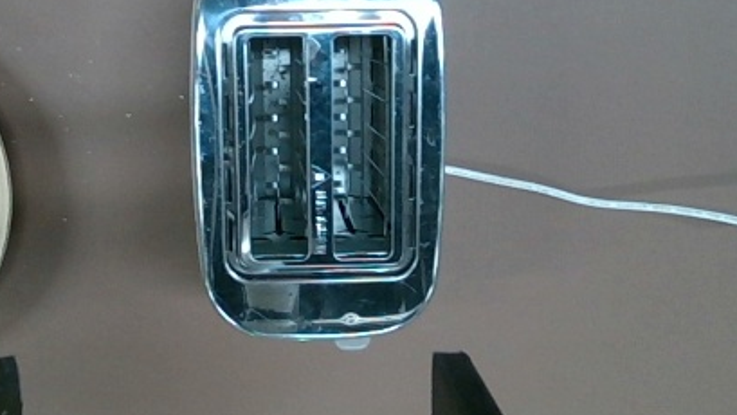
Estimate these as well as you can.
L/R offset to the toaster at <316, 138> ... right 4.0 centimetres
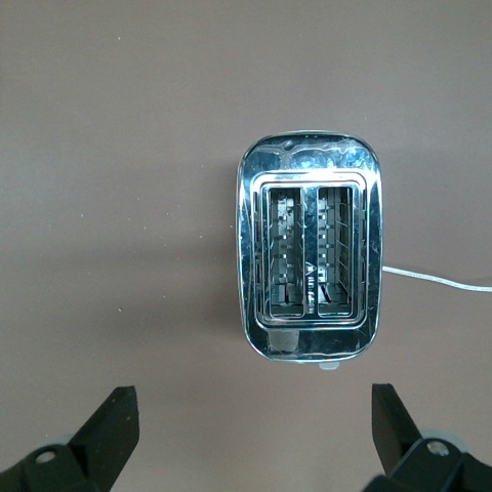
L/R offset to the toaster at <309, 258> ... right 4.3 centimetres
